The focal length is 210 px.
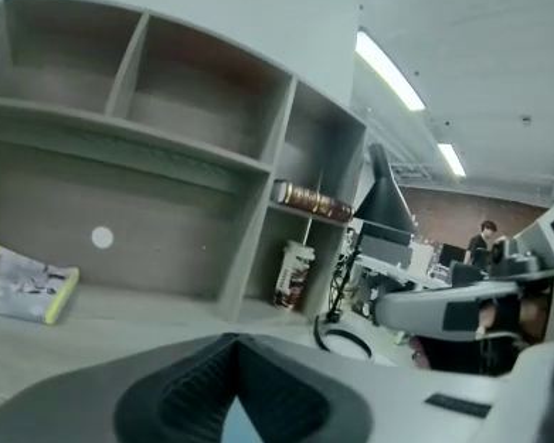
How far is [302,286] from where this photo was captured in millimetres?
586

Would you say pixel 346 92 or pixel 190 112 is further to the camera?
pixel 346 92

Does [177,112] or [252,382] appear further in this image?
[177,112]

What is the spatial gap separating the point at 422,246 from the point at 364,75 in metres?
2.145

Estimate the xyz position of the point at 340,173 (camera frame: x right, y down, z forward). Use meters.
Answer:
(0.181, -0.136, 0.602)

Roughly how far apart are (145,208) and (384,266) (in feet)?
8.468

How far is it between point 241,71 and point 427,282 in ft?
8.105

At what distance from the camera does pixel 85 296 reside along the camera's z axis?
0.307 m

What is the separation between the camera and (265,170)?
0.409m

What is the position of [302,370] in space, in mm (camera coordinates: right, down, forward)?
(10, 51, 65)

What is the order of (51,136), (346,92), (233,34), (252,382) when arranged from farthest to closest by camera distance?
(346,92), (233,34), (51,136), (252,382)

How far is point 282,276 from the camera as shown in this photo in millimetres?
553

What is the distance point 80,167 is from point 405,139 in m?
4.568

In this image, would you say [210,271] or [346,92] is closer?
[210,271]

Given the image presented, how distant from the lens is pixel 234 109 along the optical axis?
48.2cm

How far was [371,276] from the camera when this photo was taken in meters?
2.876

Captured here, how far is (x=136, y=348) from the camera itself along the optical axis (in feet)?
0.821

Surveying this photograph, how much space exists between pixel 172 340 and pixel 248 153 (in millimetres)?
446

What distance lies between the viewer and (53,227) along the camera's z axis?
304mm

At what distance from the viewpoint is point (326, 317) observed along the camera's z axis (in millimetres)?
563

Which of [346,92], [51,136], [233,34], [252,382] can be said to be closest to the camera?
[252,382]

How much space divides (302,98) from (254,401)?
0.561 meters

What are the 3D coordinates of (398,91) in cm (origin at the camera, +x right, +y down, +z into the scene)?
(128.3, -131.8, 193.2)
